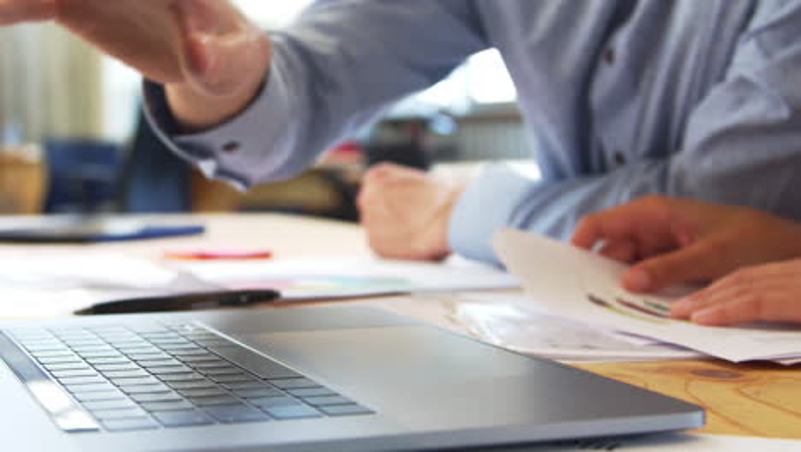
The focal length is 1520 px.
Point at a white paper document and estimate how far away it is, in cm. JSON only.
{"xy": [350, 276], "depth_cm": 117.5}
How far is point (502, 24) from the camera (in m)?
1.298
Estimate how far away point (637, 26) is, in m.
1.195
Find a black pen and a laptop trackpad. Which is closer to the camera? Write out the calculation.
Black pen: pixel (183, 302), depth ≈ 97.8 cm
Laptop trackpad: pixel (403, 367), depth ≈ 76.0 cm
Depths: 76.0 < 97.8
Closer to the camera: laptop trackpad
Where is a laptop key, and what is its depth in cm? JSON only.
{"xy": [255, 363], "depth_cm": 75.6}
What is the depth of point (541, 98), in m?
1.284
